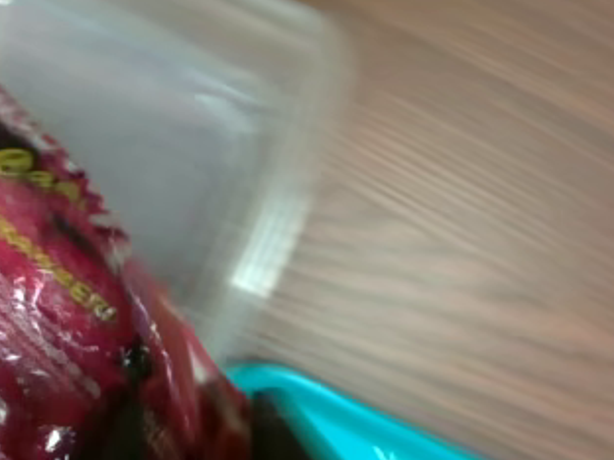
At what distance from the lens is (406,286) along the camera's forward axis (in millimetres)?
330

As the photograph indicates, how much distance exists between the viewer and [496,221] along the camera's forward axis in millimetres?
338

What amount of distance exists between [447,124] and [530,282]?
8.7cm

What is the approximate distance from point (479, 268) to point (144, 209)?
168 mm

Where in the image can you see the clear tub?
(154, 50)

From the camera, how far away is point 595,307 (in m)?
0.343

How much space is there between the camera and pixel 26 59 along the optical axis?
303mm

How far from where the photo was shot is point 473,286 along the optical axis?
0.335 m

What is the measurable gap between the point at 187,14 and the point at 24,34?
0.085 metres

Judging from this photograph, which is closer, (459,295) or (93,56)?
(93,56)

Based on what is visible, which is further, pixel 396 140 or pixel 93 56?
pixel 396 140

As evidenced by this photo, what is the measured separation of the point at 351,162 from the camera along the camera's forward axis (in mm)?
330

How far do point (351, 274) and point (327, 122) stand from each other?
7.7cm

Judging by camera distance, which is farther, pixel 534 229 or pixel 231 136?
pixel 534 229

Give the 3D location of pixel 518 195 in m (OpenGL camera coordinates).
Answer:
(0.103, 0.018, -0.341)

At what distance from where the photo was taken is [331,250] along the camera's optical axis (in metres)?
0.326

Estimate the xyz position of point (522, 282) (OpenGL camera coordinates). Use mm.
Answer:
(104, -25, -338)

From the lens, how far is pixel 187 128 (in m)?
0.315
